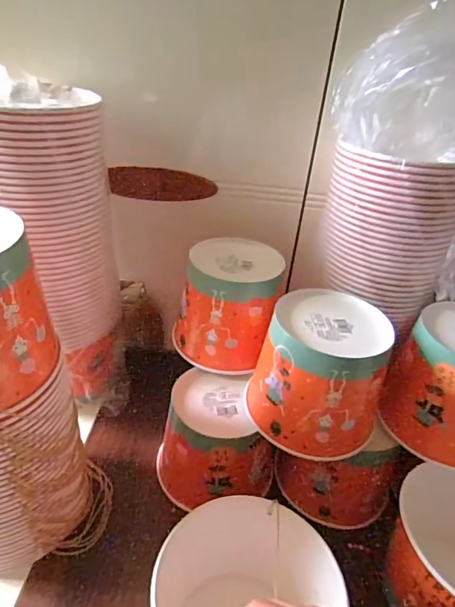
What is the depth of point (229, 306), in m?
0.532
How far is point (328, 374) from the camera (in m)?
0.421
